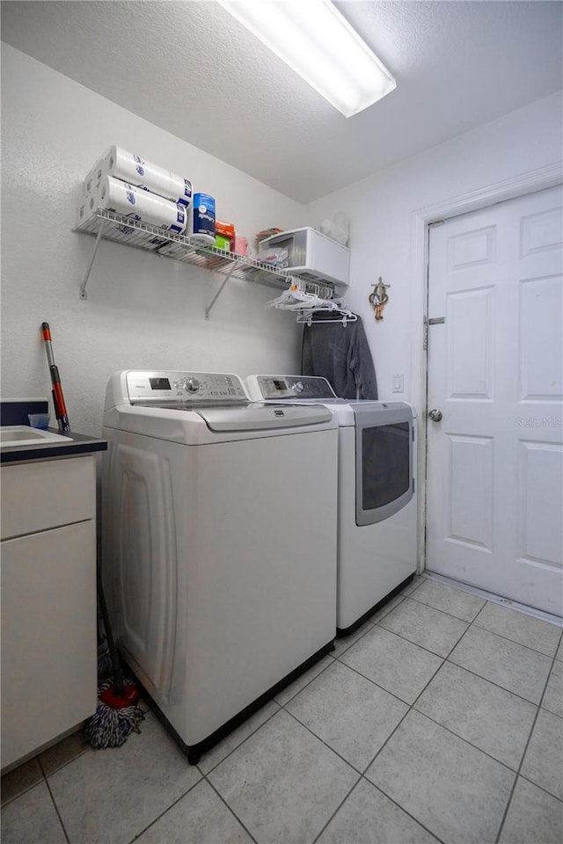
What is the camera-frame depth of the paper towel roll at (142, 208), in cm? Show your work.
Edges: (88, 194), (187, 223)
Actual size across the line of sight: about 39.6 cm
Apparent size = sqrt((187 - 88)^2 + (223 - 194)^2) = 103 px
Focal length: about 370 px
Depth = focal length * actual size / apparent size = 370 * 39.6 / 103 = 142.3 cm
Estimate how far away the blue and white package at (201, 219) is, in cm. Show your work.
Edges: (204, 193), (201, 246)
Actual size across the line of sight: about 23.7 cm
Apparent size = sqrt((204 - 201)^2 + (246 - 193)^2) = 53 px
Depth = focal length * actual size / apparent size = 370 * 23.7 / 53 = 165.5 cm
